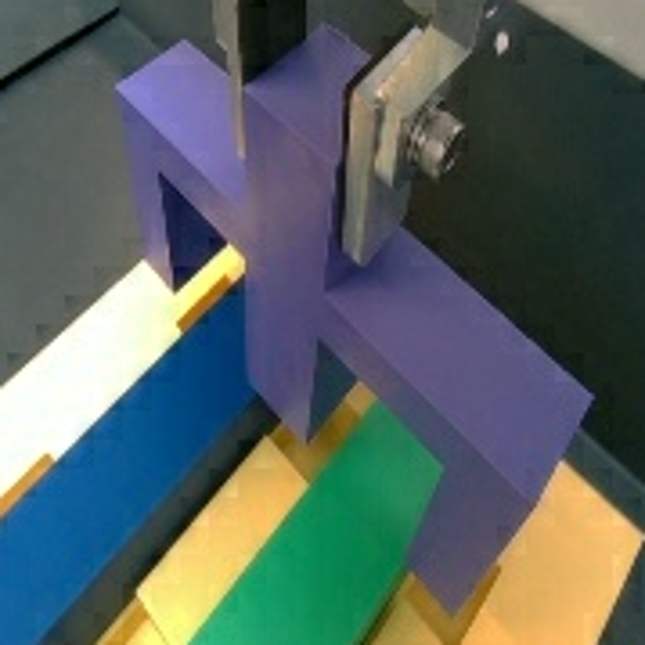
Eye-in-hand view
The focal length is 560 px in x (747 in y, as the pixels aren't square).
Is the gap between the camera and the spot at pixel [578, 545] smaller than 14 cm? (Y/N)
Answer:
N.
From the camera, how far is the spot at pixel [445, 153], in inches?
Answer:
4.4 in.
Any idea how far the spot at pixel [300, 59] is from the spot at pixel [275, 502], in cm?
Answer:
13.6 cm.
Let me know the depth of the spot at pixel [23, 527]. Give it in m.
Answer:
0.190 m.
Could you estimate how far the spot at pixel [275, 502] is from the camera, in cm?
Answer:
22.8 cm.
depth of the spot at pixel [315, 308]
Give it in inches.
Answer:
6.2 in.
